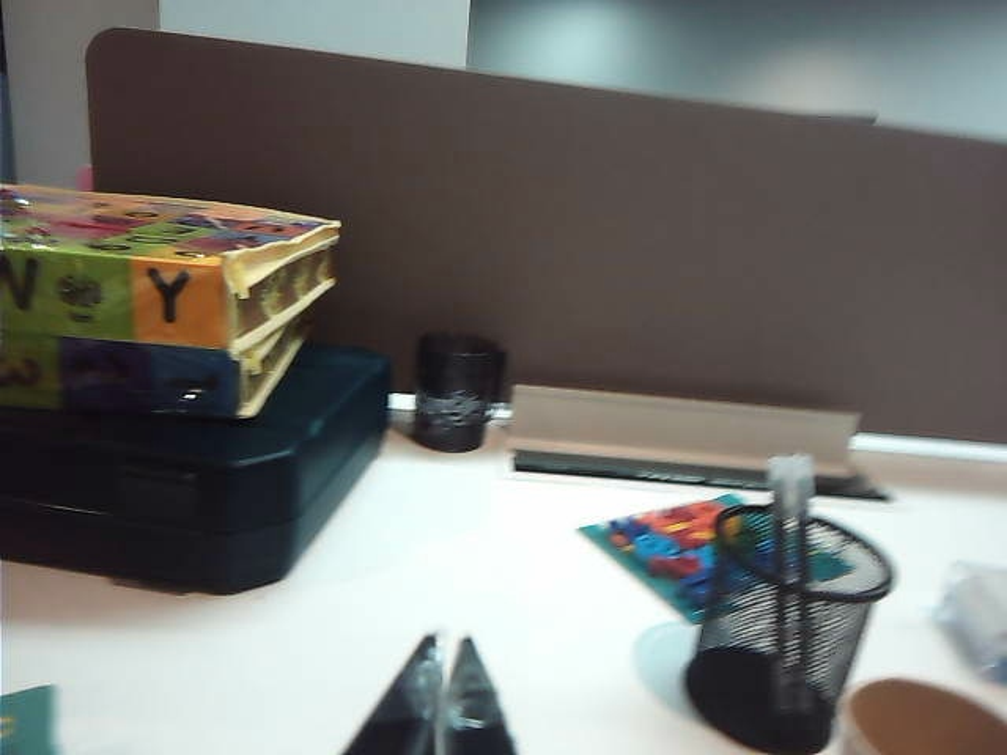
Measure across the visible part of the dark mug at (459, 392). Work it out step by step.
Actual size ≈ 11.8 cm
Opposite edges: (456, 452), (463, 333)
Apparent size = √((463 - 456)² + (452 - 333)²) = 119 px
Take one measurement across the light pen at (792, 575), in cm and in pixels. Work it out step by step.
Actual size ≈ 13.4 cm
Opposite edges: (790, 456), (796, 711)
Apparent size = √((796 - 790)² + (711 - 456)²) = 255 px
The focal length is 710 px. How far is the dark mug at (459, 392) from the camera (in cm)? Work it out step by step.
Depth = focal length × actual size / apparent size = 710 × 11.8 / 119 = 70.4 cm
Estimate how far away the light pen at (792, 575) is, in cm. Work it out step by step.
Depth = focal length × actual size / apparent size = 710 × 13.4 / 255 = 37.3 cm
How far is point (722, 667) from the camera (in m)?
0.386
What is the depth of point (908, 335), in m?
0.769
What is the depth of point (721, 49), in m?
4.408
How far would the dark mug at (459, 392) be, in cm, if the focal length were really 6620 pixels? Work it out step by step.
Depth = focal length × actual size / apparent size = 6620 × 11.8 / 119 = 656.4 cm
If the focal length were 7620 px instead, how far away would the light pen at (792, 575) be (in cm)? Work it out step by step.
Depth = focal length × actual size / apparent size = 7620 × 13.4 / 255 = 400.4 cm
